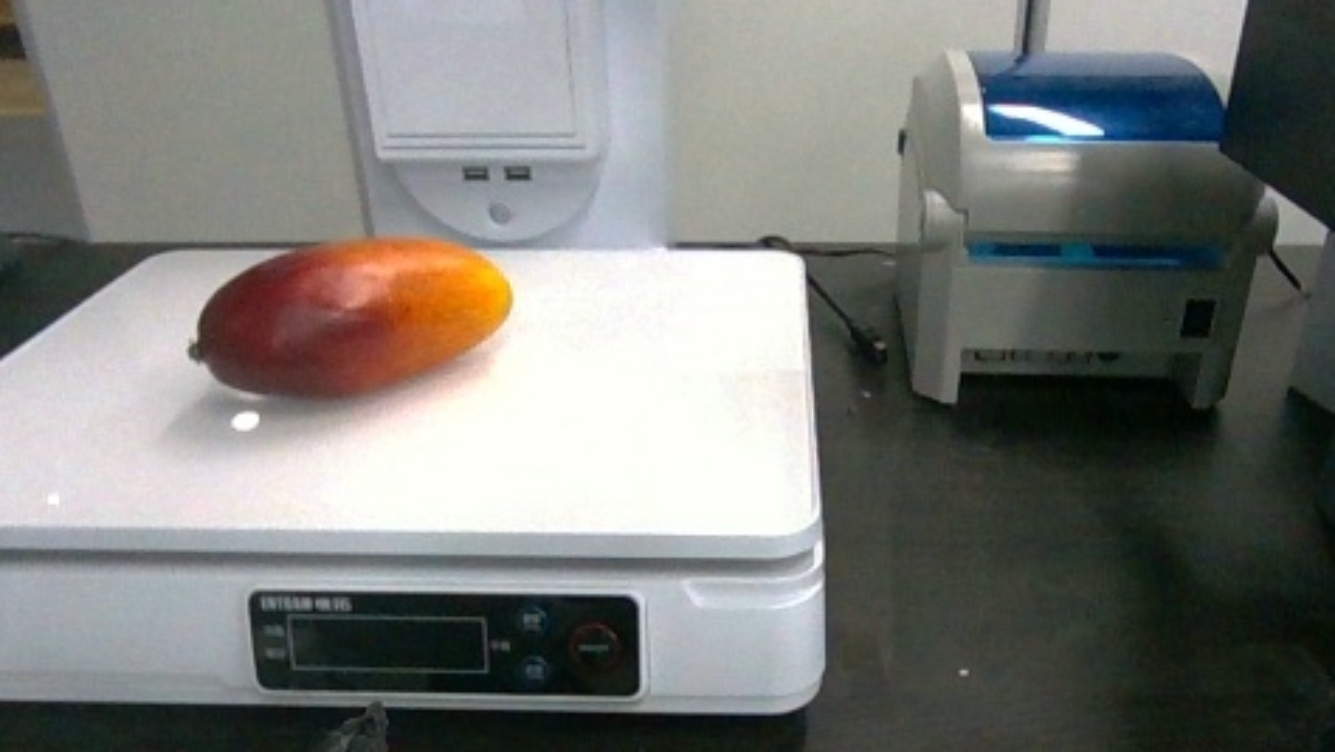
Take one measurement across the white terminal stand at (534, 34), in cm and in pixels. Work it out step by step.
Actual size ≈ 17.6 cm
Endpoints: (337, 42), (661, 30)
Apparent size = sqrt((661 - 337)^2 + (42 - 30)^2) = 324 px
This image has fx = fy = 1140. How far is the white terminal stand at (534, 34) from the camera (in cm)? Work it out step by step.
Depth = focal length * actual size / apparent size = 1140 * 17.6 / 324 = 61.9 cm
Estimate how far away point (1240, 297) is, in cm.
60.4
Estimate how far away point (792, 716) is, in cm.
42.3
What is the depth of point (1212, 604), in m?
0.48
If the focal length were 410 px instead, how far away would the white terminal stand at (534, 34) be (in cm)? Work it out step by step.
Depth = focal length * actual size / apparent size = 410 * 17.6 / 324 = 22.3 cm
